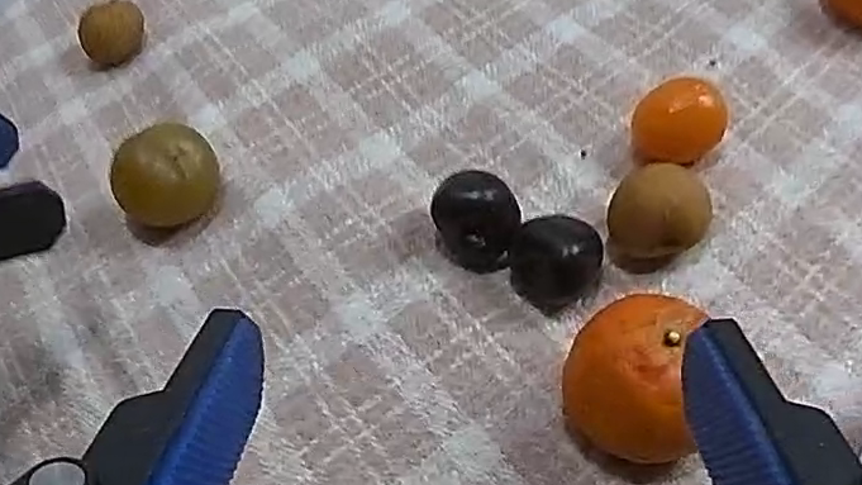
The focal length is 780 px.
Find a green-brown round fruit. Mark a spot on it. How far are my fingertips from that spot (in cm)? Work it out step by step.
Where the fingertips would meet: pixel (471, 341), depth: about 12.9 cm
Green-brown round fruit: pixel (166, 171), depth: about 21.7 cm
Forward = object depth - fingertip depth = 21.7 - 12.9 = 8.8 cm
Right of the fingertips: about -8.9 cm
Down from the fingertips: about -2.3 cm
Distance = sqrt(forward^2 + right^2 + down^2) = sqrt(8.8^2 + (-8.9)^2 + (-2.3)^2) = 12.7 cm
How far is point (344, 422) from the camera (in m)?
0.182
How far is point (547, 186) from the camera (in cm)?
22.7
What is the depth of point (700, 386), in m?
0.107
